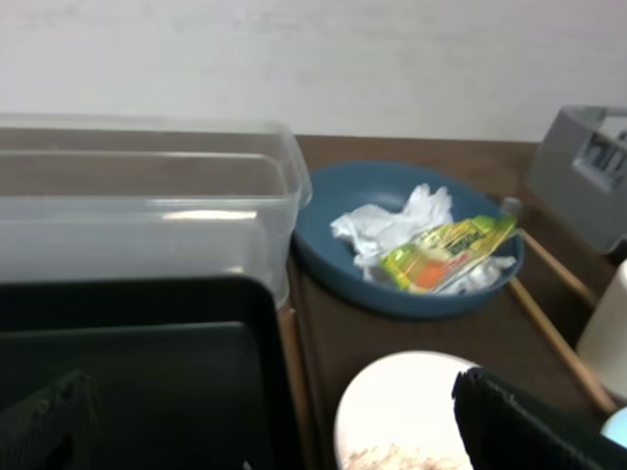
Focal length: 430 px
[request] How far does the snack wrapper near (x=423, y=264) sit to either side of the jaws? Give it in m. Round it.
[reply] It's 0.12 m to the right.
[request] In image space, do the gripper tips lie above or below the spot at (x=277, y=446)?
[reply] The gripper tips appear above the spot at (x=277, y=446) in the photo.
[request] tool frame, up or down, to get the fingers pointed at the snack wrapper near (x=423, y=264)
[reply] Shift down.
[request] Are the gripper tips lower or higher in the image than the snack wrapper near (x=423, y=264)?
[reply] In the image, the gripper tips appear lower than the snack wrapper near (x=423, y=264).
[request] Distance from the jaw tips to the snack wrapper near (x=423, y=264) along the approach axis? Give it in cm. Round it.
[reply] About 24 cm, forward only.
